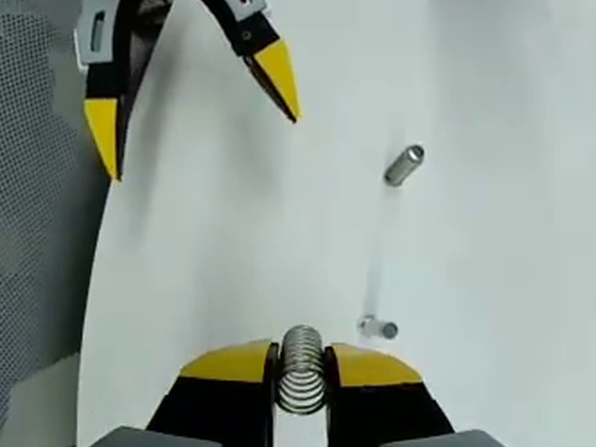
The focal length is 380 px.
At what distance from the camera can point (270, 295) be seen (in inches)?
11.05

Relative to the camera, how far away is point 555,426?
0.872 ft

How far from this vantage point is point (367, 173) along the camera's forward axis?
30.5 centimetres

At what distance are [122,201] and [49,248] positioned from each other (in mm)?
77

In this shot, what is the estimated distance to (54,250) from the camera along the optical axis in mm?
271

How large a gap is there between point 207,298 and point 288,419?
111 mm

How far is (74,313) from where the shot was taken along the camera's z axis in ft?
0.959

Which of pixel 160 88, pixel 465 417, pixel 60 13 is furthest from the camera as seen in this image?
pixel 160 88

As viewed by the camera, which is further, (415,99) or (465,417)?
(415,99)

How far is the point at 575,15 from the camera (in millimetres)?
373

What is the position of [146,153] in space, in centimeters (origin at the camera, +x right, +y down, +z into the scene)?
(-12.7, -5.7, 29.7)

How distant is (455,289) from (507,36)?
0.963 ft

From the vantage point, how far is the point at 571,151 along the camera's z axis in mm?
324

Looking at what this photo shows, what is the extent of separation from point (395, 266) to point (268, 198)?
0.372ft

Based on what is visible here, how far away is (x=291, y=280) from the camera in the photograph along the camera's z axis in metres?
0.284

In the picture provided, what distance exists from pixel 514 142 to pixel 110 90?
0.344 metres

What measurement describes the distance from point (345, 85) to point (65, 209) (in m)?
0.267

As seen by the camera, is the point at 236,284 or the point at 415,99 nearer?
the point at 236,284

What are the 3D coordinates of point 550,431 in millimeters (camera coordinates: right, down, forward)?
(238, 208, 265)

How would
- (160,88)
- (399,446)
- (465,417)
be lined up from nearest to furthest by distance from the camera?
(399,446), (465,417), (160,88)

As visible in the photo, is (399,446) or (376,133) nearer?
(399,446)

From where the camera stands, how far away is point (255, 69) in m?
0.209

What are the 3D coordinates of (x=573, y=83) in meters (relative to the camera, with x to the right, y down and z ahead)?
(0.332, -0.156, 0.344)
